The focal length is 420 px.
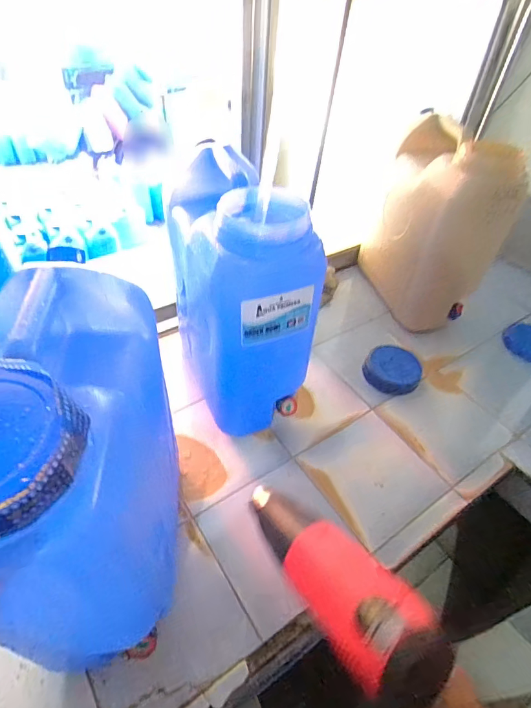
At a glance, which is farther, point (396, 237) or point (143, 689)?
point (396, 237)

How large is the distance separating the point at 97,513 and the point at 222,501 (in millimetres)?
409

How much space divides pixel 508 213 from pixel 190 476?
0.767 m

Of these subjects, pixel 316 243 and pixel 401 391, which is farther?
pixel 401 391

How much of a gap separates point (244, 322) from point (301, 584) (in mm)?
312

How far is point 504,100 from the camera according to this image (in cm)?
108.7

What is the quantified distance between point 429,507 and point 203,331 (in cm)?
47.0

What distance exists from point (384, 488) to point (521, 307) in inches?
28.68

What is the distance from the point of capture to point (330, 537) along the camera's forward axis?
419 millimetres

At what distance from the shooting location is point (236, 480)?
715 mm

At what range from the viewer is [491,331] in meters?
1.260

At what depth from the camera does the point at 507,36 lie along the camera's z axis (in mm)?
942

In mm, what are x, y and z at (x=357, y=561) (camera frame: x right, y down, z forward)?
(86, 192, 388)

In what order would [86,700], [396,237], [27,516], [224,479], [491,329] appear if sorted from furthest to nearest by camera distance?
[491,329], [396,237], [224,479], [86,700], [27,516]

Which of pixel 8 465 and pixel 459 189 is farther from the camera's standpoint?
pixel 459 189

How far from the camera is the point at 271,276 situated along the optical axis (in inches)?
20.75

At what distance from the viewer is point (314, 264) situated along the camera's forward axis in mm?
550

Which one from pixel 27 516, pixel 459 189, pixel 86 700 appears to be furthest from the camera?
pixel 459 189

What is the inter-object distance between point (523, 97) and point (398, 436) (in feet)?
3.001

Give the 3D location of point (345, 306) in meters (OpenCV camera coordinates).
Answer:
(0.235, -0.140, 1.226)

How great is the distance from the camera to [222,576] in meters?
0.613

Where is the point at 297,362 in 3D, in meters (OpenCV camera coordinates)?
(0.053, 0.013, 0.684)

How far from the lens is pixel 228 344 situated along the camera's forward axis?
0.603 m
